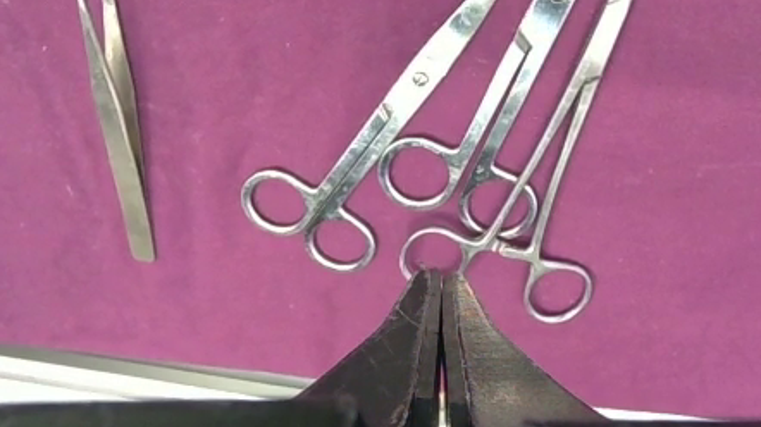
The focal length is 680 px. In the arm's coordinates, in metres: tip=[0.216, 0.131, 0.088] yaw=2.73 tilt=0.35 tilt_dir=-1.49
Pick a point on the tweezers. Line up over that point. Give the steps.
Tweezers: pixel (111, 73)
Going straight down, the gripper lands at: (485, 127)
Gap right in the image ≈ -0.124 m
Gap up in the image ≈ 0.011 m
Image right, in the arm's axes = (cos(yaw), sin(yaw)) = (cos(2.73), sin(2.73)) = (-0.916, 0.400)
Image up, in the arm's axes = (-sin(yaw), cos(yaw)) = (-0.400, -0.916)
Move = gap right × image right + gap up × image up = -0.124 × (-0.916, 0.400) + 0.011 × (-0.400, -0.916) = (0.109, -0.060) m
Goal = tip + move = (0.216, 0.131) + (0.109, -0.060) = (0.325, 0.071) m
Length of the move = √(0.109² + (-0.060)²) = 0.124 m
Lined up already (within 0.02 m)? 0.124 ≥ 0.02, so no
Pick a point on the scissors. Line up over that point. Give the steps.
Scissors: pixel (577, 99)
Going straight down, the gripper lands at: (485, 127)
Gap right in the image ≈ 0.027 m
Gap up in the image ≈ 0.012 m
Image right, in the arm's axes = (cos(yaw), sin(yaw)) = (cos(2.73), sin(2.73)) = (-0.916, 0.400)
Image up, in the arm's axes = (-sin(yaw), cos(yaw)) = (-0.400, -0.916)
Move = gap right × image right + gap up × image up = 0.027 × (-0.916, 0.400) + 0.012 × (-0.400, -0.916) = (-0.030, 0.000) m
Goal = tip + move = (0.216, 0.131) + (-0.030, 0.000) = (0.186, 0.131) m
Length of the move = √((-0.030)² + 0.000²) = 0.030 m
Lined up already (within 0.02 m)? 0.030 ≥ 0.02, so no
